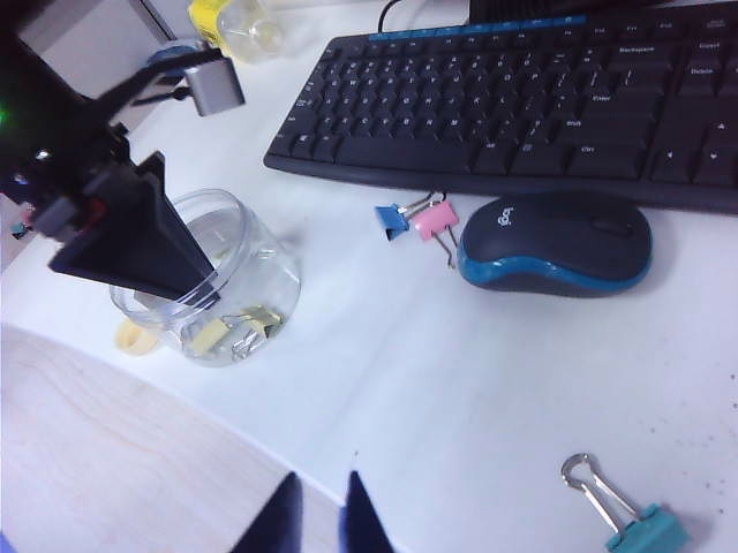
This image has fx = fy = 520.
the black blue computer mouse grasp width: 5 centimetres.
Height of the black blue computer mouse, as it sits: 4 centimetres.
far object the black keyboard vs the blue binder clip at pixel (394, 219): The blue binder clip.
